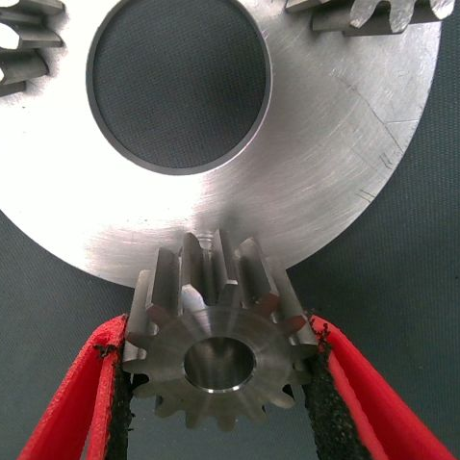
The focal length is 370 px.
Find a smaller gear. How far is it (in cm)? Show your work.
Location: (220, 337)
Edges: (131, 313), (314, 352)
Size in the image = √((314 − 131)² + (352 − 313)²) = 187 px
True size ≈ 4.0 cm
Distance from the camera = focal length × true size ÷ size in the image = 370 × 4.0 ÷ 187 = 7.9 cm
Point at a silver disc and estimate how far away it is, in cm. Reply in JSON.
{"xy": [329, 137], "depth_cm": 10.4}
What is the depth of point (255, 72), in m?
0.103
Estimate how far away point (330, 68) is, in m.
0.096
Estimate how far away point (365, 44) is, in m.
0.093
